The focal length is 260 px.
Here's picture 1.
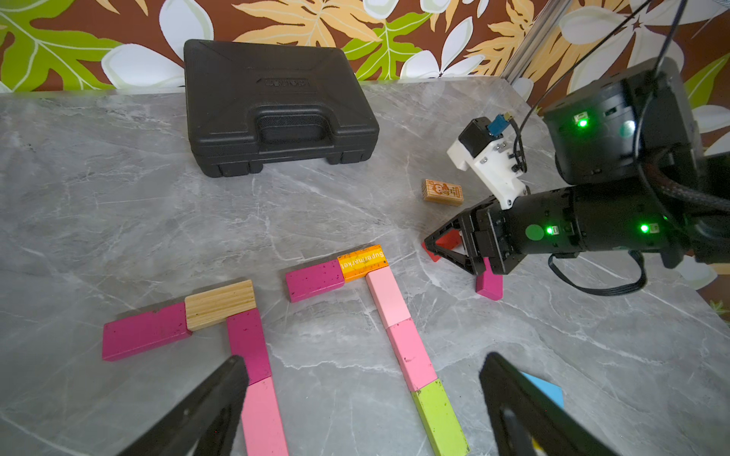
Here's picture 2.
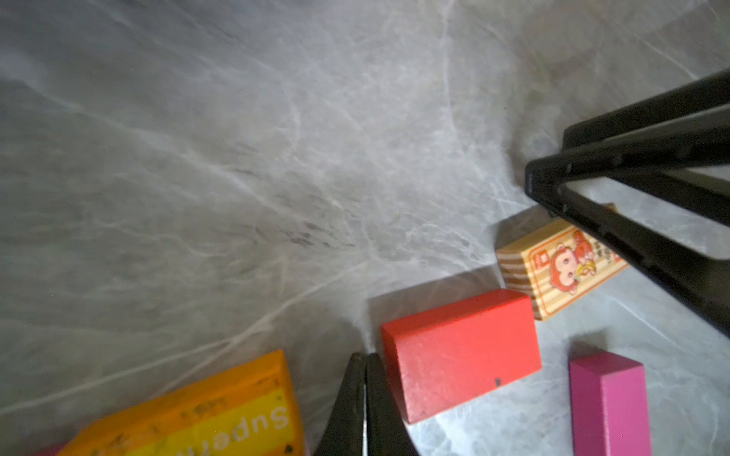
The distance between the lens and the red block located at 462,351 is 9 centimetres.
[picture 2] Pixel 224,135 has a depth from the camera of 9 centimetres.
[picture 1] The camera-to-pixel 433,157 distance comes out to 44 centimetres.
